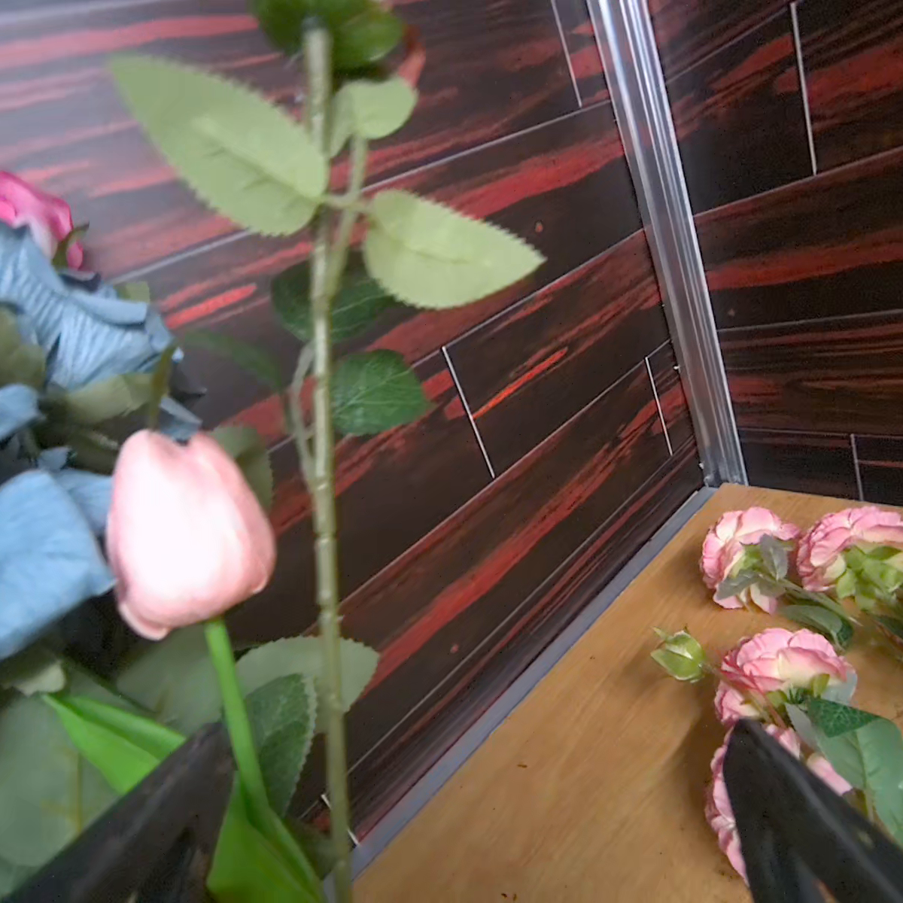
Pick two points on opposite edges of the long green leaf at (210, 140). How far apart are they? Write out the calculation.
True span ≈ 2.5 cm
Edges: (184, 181), (245, 87)
Span in pixels = √((245 − 184)² + (181 − 87)²) = 112 px
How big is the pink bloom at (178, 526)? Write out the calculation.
True span ≈ 4.2 cm
Edges: (141, 430), (213, 616)
Span in pixels = √((213 − 141)² + (616 − 430)²) = 199 px
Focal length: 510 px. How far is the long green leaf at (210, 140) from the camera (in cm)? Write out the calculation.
Distance = focal length × true span / span in pixels = 510 × 2.5 / 112 = 11.4 cm
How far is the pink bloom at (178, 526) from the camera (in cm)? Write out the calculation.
Distance = focal length × true span / span in pixels = 510 × 4.2 / 199 = 10.8 cm
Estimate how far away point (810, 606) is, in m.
0.354
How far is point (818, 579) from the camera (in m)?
0.348
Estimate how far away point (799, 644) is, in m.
0.283
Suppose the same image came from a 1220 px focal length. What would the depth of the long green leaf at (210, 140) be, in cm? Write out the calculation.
Distance = focal length × true span / span in pixels = 1220 × 2.5 / 112 = 27.2 cm
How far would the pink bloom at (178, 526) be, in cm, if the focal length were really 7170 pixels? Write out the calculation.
Distance = focal length × true span / span in pixels = 7170 × 4.2 / 199 = 151.3 cm
